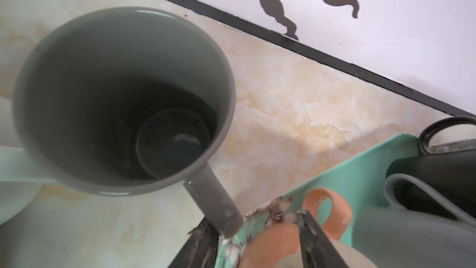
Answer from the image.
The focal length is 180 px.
**Question:** Does the green flowered tray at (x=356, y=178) lie left or right of the jaws?
**Answer:** My answer: right.

**Question:** How far must the end effector move forward until its tips are level with the green flowered tray?
**Answer:** 0.10 m or so.

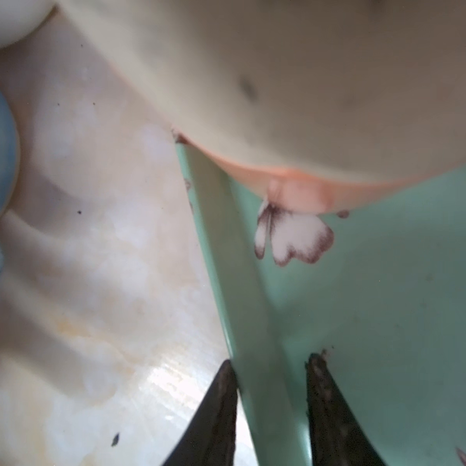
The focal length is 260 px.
**Question:** Does the tray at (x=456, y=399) lie left or right of the jaws?
**Answer:** My answer: right.

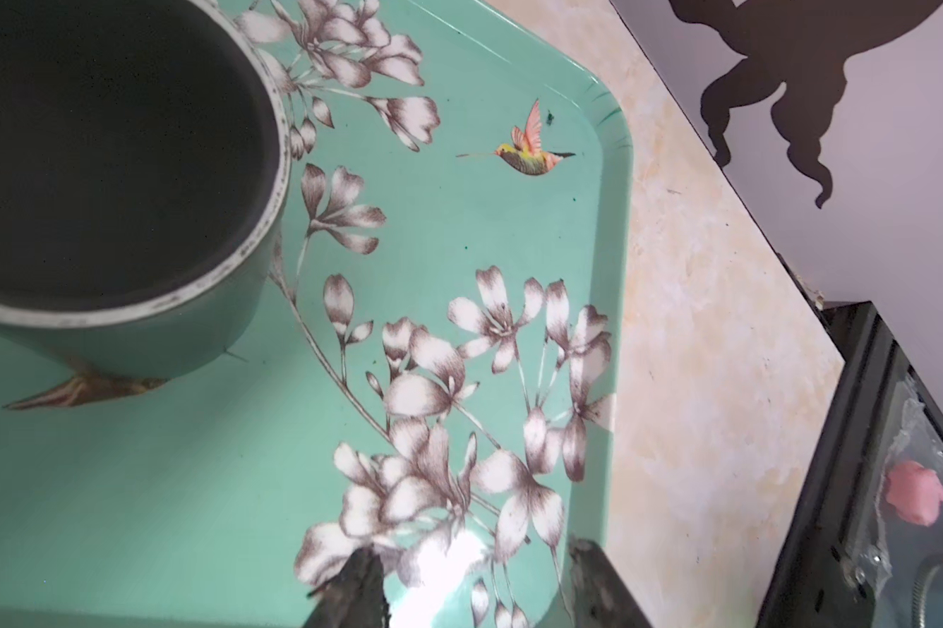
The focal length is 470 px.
**Question:** Does the matte black ceramic mug lie left or right of the jaws?
**Answer:** My answer: left.

